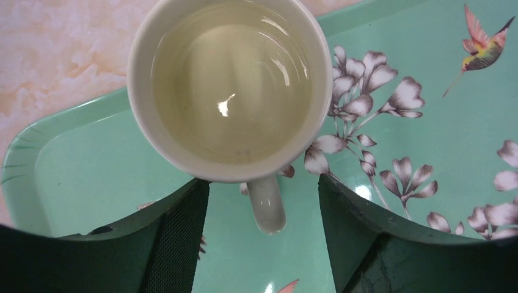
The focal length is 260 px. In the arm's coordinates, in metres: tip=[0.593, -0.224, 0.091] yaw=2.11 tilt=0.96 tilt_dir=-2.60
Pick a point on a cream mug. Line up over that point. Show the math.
Cream mug: pixel (254, 173)
Going straight down, the gripper lands at: (263, 180)
Error right in the picture ≈ -0.004 m
Error up in the picture ≈ 0.005 m
Picture right, in the arm's axes = (cos(yaw), sin(yaw)) = (cos(2.11), sin(2.11)) = (-0.513, 0.858)
Picture up, in the arm's axes = (-sin(yaw), cos(yaw)) = (-0.858, -0.513)
Move = error right × picture right + error up × picture up = -0.004 × (-0.513, 0.858) + 0.005 × (-0.858, -0.513) = (-0.002, -0.006) m
Goal = tip + move = (0.593, -0.224) + (-0.002, -0.006) = (0.591, -0.230) m
Length of the move = √((-0.002)² + (-0.006)²) = 0.006 m
Lined up before the move (within 0.02 m)? 0.006 < 0.02, so yes
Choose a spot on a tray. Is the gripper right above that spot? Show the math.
Tray: pixel (427, 160)
Going straight down, the gripper lands at: (263, 180)
Error right in the picture ≈ 0.127 m
Error up in the picture ≈ 0.014 m
Picture right, in the arm's axes = (cos(yaw), sin(yaw)) = (cos(2.11), sin(2.11)) = (-0.513, 0.858)
Picture up, in the arm's axes = (-sin(yaw), cos(yaw)) = (-0.858, -0.513)
Move = error right × picture right + error up × picture up = 0.127 × (-0.513, 0.858) + 0.014 × (-0.858, -0.513) = (-0.077, 0.102) m
Goal = tip + move = (0.593, -0.224) + (-0.077, 0.102) = (0.516, -0.122) m
Length of the move = √((-0.077)² + 0.102²) = 0.128 m
Lined up (within 0.02 m)? 0.128 ≥ 0.02, so no
